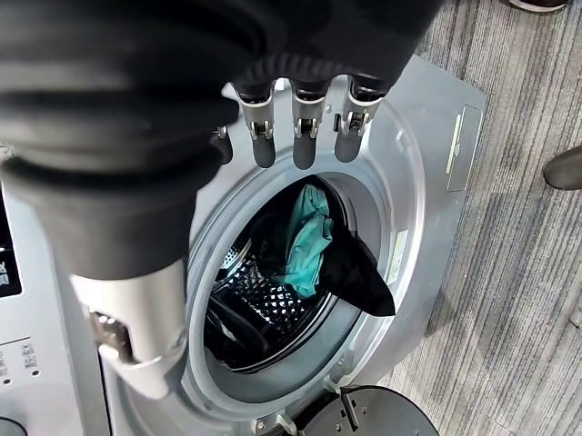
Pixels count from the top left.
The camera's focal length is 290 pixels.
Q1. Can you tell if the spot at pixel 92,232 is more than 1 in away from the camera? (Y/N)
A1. Y

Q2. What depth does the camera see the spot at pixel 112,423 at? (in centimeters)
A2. about 26 cm

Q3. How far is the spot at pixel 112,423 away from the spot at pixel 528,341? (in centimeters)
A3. about 67 cm

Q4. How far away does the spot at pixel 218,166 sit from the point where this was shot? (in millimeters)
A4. about 72 mm

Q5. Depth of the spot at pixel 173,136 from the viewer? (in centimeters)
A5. about 6 cm

